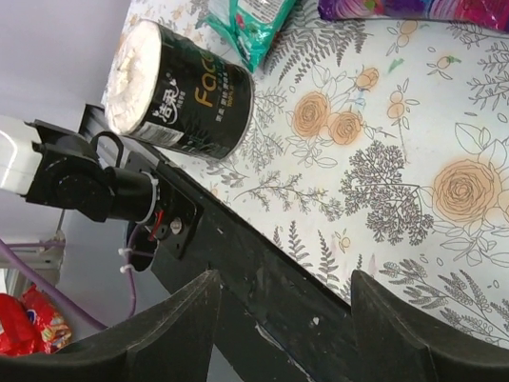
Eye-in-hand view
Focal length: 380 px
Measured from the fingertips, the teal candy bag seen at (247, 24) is 28.6 cm away.
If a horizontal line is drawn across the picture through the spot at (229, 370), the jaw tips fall above it.
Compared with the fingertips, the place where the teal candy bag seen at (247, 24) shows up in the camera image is higher.
